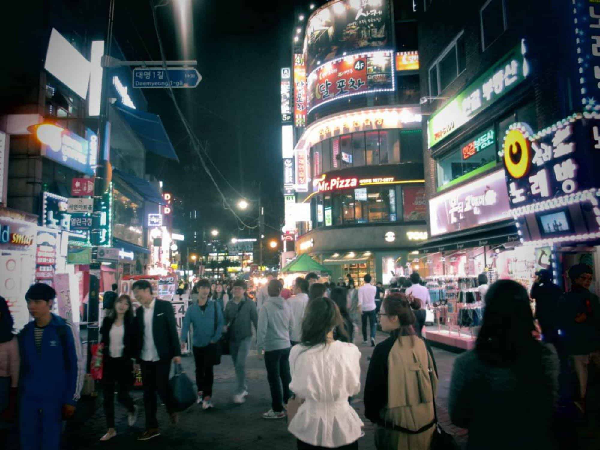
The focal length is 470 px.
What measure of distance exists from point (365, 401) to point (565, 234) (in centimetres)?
735

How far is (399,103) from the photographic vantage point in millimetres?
32562

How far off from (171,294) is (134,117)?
24.9 feet

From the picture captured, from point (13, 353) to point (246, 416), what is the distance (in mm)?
3897

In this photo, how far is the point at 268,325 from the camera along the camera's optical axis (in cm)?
733

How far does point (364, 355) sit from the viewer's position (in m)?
12.5

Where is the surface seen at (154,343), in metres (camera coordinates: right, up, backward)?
(-2.00, -1.63, -6.49)

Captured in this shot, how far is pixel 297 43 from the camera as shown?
47125 mm

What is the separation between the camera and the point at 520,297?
8.50ft

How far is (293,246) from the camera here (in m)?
48.4

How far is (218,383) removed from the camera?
9.59 meters

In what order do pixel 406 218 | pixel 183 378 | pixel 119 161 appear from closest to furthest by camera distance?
pixel 183 378 → pixel 119 161 → pixel 406 218

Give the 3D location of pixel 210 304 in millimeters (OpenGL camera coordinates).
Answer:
(-1590, -1404, -8344)

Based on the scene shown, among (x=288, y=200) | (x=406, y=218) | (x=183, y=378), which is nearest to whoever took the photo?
(x=183, y=378)

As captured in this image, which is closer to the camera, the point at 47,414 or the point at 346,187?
the point at 47,414

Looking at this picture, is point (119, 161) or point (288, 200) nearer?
point (119, 161)

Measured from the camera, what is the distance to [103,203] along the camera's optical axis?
18.3 m

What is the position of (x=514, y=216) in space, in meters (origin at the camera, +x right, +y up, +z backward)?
(4.82, 0.18, -10.56)

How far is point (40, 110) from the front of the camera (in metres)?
14.3

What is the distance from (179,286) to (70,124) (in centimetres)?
741

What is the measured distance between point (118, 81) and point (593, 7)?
804 inches

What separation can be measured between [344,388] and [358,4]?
112 ft

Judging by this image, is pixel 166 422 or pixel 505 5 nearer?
pixel 166 422
